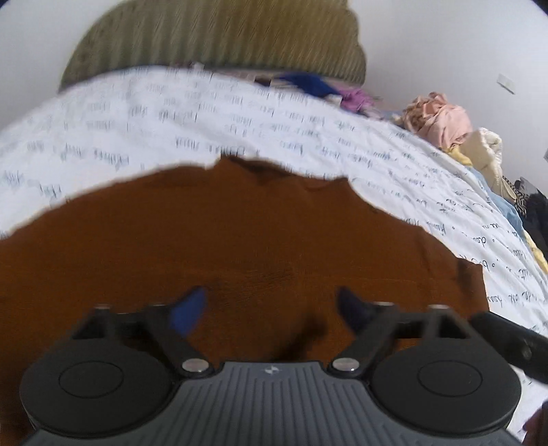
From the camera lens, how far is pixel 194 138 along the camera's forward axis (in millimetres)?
298

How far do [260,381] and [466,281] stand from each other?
28.4 centimetres

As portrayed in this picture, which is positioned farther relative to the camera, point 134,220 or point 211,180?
point 211,180

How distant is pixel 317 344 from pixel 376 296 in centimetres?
7.1

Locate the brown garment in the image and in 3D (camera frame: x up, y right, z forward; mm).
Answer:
(212, 247), at (-14, -41, 180)

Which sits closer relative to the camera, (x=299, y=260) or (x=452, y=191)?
(x=299, y=260)

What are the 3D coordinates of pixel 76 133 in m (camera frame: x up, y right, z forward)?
(0.117, -0.242, 0.235)

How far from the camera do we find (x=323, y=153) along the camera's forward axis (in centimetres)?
36.5

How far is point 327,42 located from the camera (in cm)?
127.3

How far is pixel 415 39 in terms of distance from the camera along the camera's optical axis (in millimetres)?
1401

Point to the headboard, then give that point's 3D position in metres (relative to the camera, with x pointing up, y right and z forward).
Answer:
(212,38), at (0.782, -0.239, 0.828)

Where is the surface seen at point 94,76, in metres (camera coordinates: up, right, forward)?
(0.517, -0.603, 0.606)

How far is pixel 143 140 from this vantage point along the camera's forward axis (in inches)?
10.43

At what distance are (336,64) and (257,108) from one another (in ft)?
4.79

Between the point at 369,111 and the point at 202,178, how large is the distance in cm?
91.2

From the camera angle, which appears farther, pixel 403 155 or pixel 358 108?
pixel 358 108

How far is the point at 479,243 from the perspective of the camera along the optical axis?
311 mm

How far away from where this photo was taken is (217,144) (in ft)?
1.00

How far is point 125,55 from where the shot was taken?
25.12 inches
